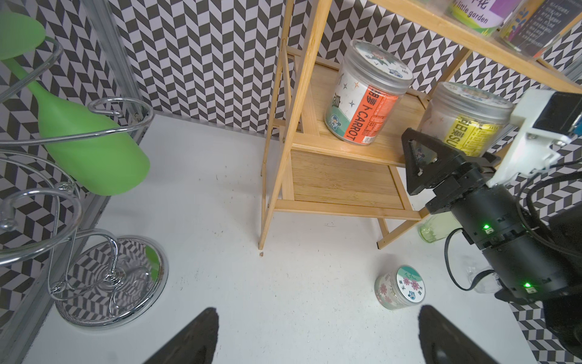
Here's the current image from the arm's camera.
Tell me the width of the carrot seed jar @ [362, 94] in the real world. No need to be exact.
The real-world width of the carrot seed jar @ [362, 94] is close to 0.07 meters.

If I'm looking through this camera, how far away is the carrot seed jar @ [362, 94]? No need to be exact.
Measured from the camera, the carrot seed jar @ [362, 94] is 0.23 meters away.

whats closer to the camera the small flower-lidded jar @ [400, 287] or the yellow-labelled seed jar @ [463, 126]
Measured from the camera, the closer of the small flower-lidded jar @ [400, 287] and the yellow-labelled seed jar @ [463, 126] is the yellow-labelled seed jar.

